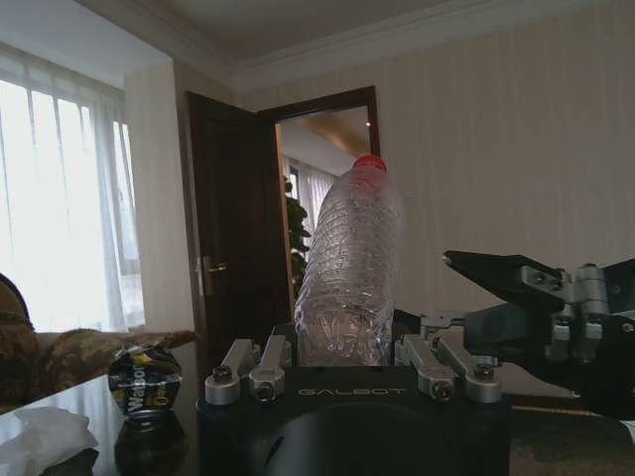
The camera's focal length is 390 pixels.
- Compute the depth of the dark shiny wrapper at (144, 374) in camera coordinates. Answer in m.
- Around 0.531 m
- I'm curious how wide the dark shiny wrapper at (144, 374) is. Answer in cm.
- Around 9.8 cm
